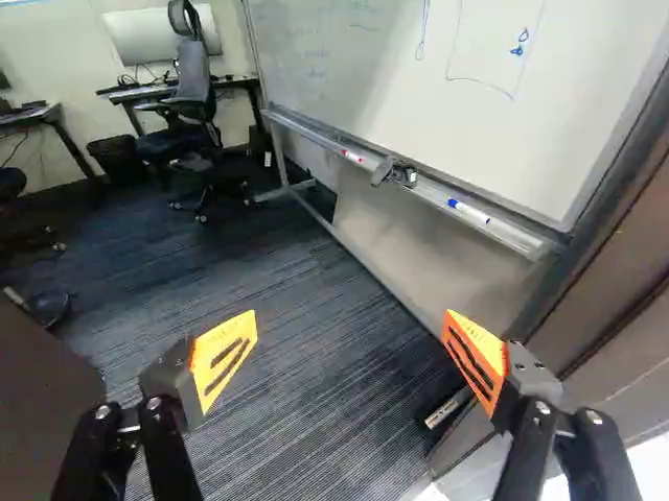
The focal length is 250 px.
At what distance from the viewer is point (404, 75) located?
0.675 meters

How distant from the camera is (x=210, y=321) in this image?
48.30 inches

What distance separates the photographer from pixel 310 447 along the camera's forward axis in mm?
843

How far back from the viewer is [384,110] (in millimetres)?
784

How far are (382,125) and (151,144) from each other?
162.7cm

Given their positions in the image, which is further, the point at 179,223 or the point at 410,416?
the point at 179,223

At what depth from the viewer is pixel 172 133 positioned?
1.747m

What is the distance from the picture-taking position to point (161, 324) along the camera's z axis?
122.6 cm

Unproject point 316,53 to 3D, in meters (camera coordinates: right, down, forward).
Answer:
(-0.112, -0.823, 0.977)

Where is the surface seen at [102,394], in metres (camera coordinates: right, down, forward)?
(-0.968, 0.533, 0.973)

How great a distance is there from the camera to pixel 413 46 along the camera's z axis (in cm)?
62.0

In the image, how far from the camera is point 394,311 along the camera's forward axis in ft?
4.064

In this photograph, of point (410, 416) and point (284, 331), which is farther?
point (284, 331)

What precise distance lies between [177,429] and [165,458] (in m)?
0.011

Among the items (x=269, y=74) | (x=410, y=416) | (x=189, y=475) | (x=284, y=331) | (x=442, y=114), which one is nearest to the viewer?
(x=189, y=475)

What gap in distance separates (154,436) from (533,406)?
15.2 cm

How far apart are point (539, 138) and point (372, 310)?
945mm
